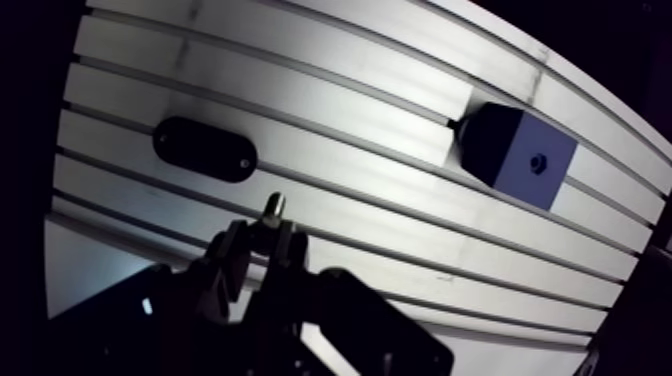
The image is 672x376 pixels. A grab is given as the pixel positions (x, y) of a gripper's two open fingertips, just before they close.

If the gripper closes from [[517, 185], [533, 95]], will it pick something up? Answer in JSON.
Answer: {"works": false, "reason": "finger_hits_object"}

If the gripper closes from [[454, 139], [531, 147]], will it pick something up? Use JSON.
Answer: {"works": false, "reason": "finger_hits_object"}

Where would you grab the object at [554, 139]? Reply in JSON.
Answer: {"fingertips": [[495, 194], [530, 109]]}

